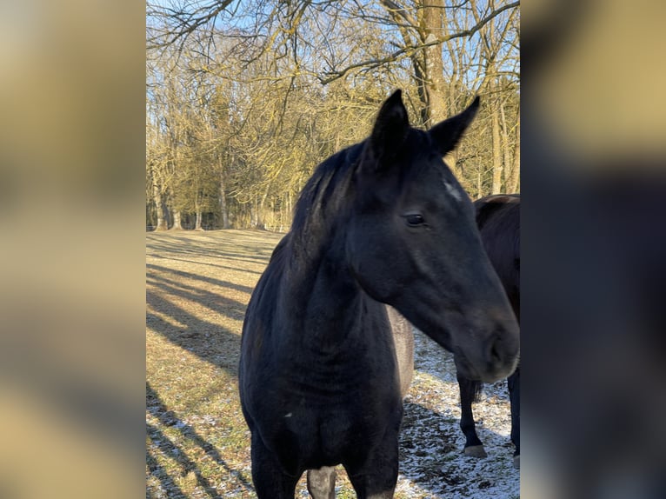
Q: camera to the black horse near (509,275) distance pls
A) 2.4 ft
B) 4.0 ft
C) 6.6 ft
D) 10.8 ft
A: D
